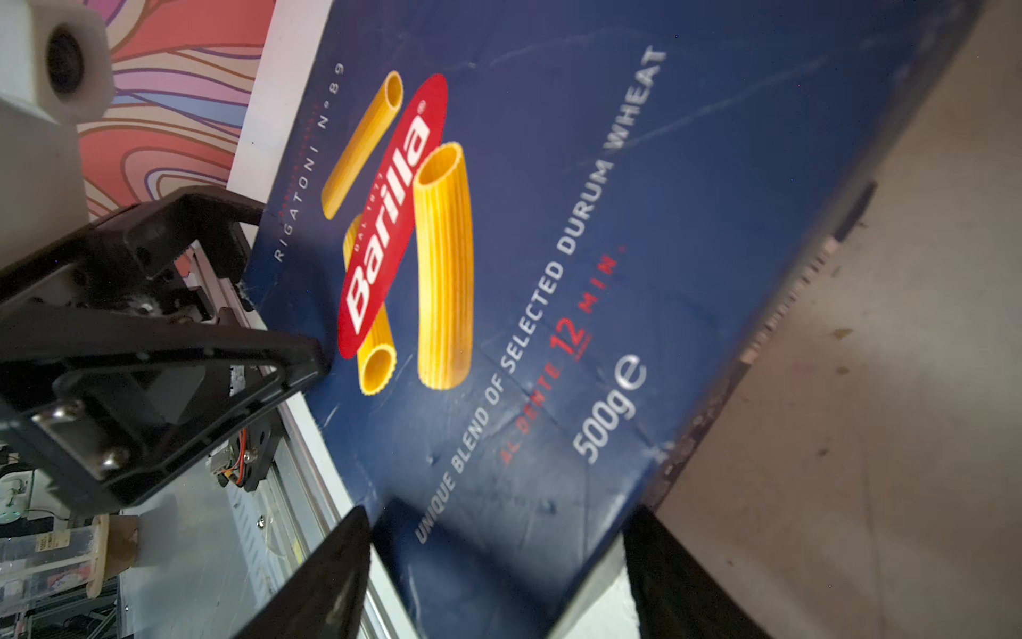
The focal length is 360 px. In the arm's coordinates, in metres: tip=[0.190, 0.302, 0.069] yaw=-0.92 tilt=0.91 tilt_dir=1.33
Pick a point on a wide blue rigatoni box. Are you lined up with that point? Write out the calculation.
Wide blue rigatoni box: pixel (562, 185)
Where the gripper would land, going straight down: (486, 522)
Offset right in the image ≈ 0.036 m
Offset up in the image ≈ 0.069 m
Image right, in the arm's axes = (cos(yaw), sin(yaw)) = (cos(-0.92), sin(-0.92)) = (0.606, -0.796)
Image up, in the arm's axes = (-sin(yaw), cos(yaw)) = (0.796, 0.606)
Move = offset right × image right + offset up × image up = 0.036 × (0.606, -0.796) + 0.069 × (0.796, 0.606) = (0.077, 0.013) m
Goal = tip + move = (0.190, 0.302) + (0.077, 0.013) = (0.267, 0.315) m
Distance to move = √(0.077² + 0.013²) = 0.078 m
Lined up (within 0.02 m)? 0.078 ≥ 0.02, so no
